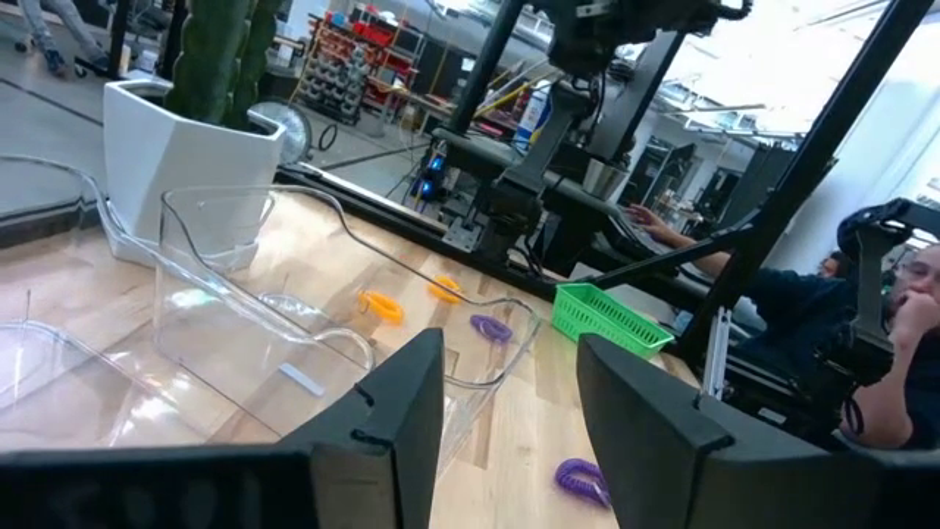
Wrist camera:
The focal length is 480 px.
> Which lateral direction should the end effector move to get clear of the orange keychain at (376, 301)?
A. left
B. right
B. right
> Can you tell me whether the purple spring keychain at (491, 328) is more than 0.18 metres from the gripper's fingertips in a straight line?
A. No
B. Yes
B. Yes
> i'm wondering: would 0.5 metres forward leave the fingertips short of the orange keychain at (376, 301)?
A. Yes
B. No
B. No
